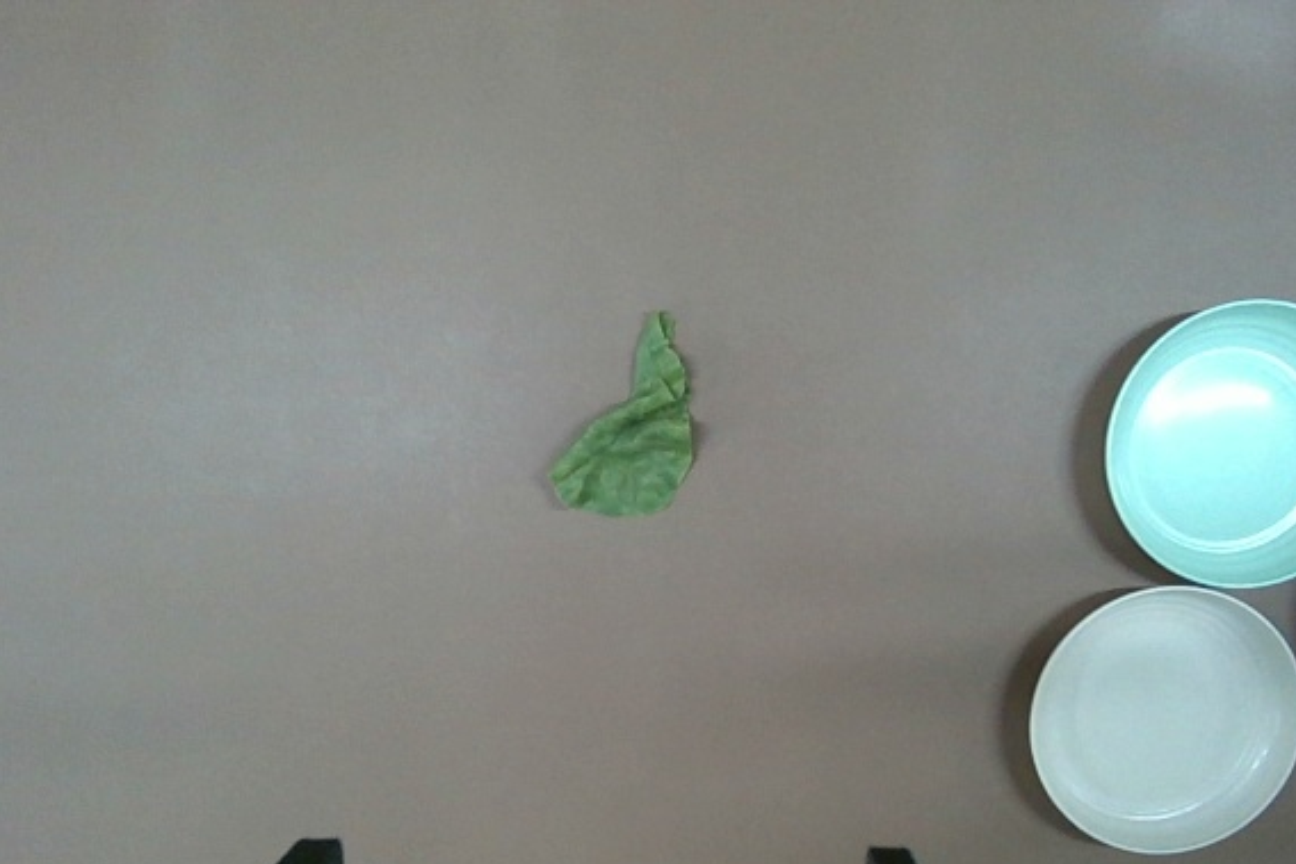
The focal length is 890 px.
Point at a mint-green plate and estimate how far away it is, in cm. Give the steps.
Position in the image: (1244, 438)
Endpoints: (1245, 302), (1245, 587)
Size in the image = 587 - 302 = 285 px
Actual size ~ 19.8 cm
Depth = focal length * actual size / size in the image = 890 * 19.8 / 285 = 61.8 cm
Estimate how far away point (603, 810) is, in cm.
65.7
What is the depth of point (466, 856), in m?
0.66
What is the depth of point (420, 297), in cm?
61.6
